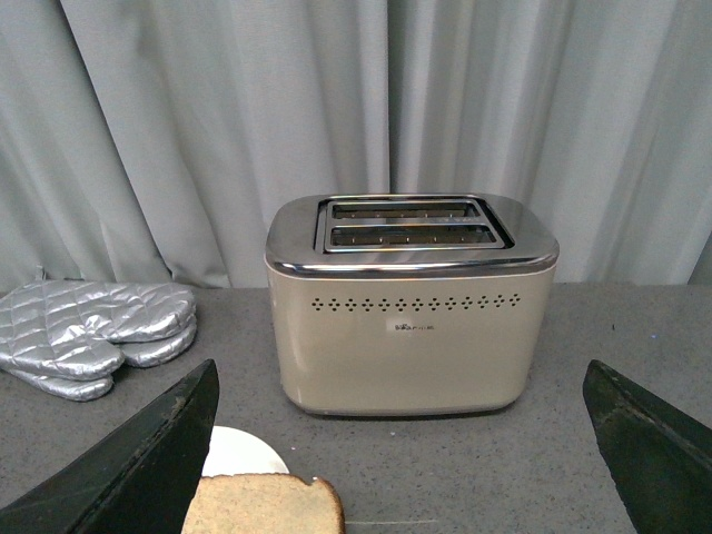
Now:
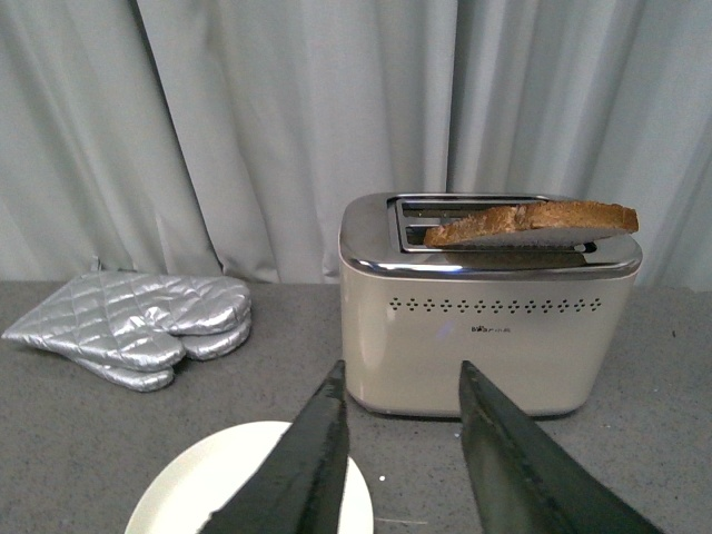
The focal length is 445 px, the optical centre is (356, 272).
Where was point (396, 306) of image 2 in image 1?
[319, 307]
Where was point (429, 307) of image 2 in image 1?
[351, 307]
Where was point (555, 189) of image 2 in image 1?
[496, 189]
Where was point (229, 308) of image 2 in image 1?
[171, 314]
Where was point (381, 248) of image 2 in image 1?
[303, 250]
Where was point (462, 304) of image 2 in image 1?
[383, 303]
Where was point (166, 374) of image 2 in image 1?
[104, 382]
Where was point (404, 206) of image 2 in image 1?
[335, 208]
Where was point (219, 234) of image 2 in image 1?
[165, 240]
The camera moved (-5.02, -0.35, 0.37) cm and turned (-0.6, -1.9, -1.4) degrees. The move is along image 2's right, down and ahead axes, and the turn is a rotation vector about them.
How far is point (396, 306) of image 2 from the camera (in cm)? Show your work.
Same point in image 1: (319, 307)
Lens distortion: small
Corrected for the turn = (319, 307) rotated by (0.6, 1.9, 1.4) degrees = (333, 302)
Shift in x = 333 - 396 = -63 px
Pixels from centre = 333 - 356 = -23 px
Depth = (focal length * move right - pixels from centre * move ahead) / shift = (445 * (-5.02) - (-23) * 0.37) / (-63) = (-2233.9 - (-8.51)) / (-63) = -2225.39 / (-63) = 35.3 cm
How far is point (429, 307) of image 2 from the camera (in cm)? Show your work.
Same point in image 1: (351, 307)
Lens distortion: small
Corrected for the turn = (351, 307) rotated by (0.6, 1.9, 1.4) degrees = (365, 302)
Shift in x = 365 - 429 = -64 px
Pixels from centre = 365 - 356 = 9 px
Depth = (focal length * move right - pixels from centre * move ahead) / shift = (445 * (-5.02) - 9 * 0.37) / (-64) = (-2233.9 - 3.33) / (-64) = -2237.23 / (-64) = 35.0 cm
